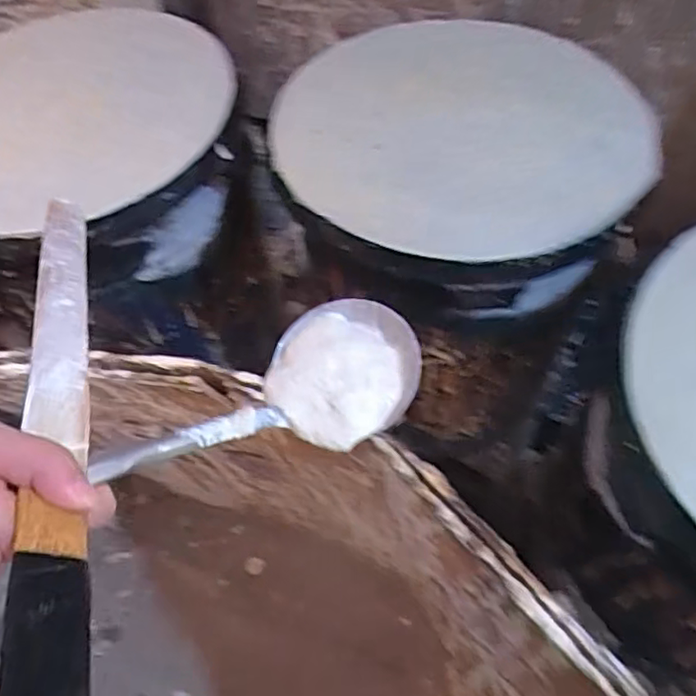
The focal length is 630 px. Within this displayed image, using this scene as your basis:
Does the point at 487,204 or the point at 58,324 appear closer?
the point at 58,324

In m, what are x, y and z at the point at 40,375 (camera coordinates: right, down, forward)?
(-0.153, 0.014, 0.317)

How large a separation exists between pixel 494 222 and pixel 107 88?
0.469 meters

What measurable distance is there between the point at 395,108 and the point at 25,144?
0.405 m

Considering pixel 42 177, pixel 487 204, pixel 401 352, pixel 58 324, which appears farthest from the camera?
pixel 42 177

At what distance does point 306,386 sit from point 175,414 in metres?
0.391

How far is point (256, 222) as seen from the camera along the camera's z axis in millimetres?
797

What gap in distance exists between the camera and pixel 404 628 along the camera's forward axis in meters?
1.189

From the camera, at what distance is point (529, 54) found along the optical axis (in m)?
0.719

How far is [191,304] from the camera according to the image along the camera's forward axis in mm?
805

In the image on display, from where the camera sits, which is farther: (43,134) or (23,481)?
(43,134)

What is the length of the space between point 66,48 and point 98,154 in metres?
0.274

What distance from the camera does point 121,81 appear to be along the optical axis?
28.53 inches

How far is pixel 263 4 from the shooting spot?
4.134ft

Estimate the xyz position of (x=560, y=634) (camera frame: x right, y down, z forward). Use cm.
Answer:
(15.6, 21.0, 46.5)

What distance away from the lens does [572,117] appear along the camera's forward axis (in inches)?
25.22

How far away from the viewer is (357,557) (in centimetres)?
124.6

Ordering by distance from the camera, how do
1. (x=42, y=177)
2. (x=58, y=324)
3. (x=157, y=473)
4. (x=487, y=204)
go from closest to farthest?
1. (x=58, y=324)
2. (x=487, y=204)
3. (x=42, y=177)
4. (x=157, y=473)

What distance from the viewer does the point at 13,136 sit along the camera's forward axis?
71.1 cm

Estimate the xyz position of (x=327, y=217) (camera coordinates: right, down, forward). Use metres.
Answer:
(-0.019, -0.120, 0.587)

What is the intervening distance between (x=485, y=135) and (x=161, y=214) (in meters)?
0.348

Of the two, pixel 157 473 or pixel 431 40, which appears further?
pixel 157 473

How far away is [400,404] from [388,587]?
0.929 m
